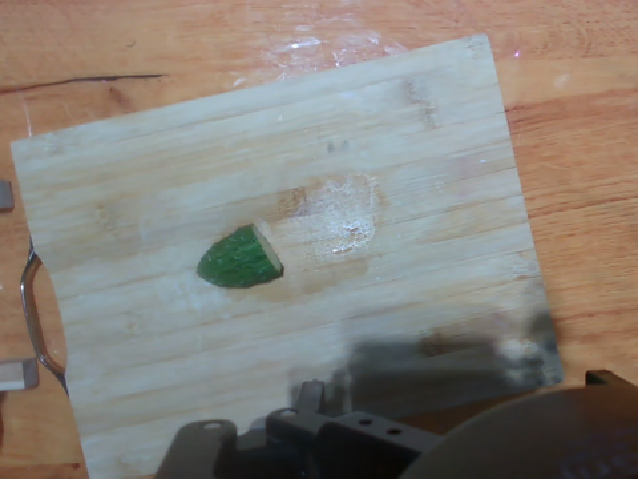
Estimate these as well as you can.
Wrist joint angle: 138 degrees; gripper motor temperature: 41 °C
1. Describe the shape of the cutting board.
The cutting board is rectangular.
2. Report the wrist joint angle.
The wrist joint angle is 138 degrees.
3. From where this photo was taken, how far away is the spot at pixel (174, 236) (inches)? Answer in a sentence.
The camera is 16.3 inches from the spot at pixel (174, 236).
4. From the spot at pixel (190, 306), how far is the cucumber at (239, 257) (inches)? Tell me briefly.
Roughly 2.5 inches.
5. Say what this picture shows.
A piece of green cucumber lies on a light wooden cutting board on a wooden table, with dark parts of a gripper at the bottom edge.
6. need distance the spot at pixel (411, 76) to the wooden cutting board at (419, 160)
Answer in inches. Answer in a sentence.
They're about 2.2 inches apart.
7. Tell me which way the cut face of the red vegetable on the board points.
The vegetable is green, not red; its cut face points right.
